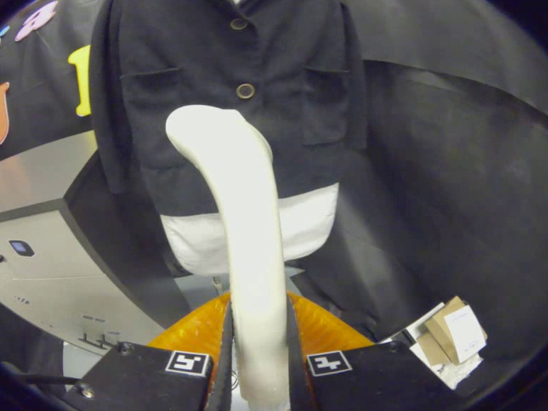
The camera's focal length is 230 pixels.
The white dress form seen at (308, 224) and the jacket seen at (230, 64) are 343 millimetres apart.
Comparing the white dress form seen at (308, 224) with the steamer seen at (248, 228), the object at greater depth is the white dress form.
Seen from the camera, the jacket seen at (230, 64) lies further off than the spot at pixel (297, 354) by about 175 millimetres.
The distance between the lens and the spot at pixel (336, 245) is 1053 millimetres.
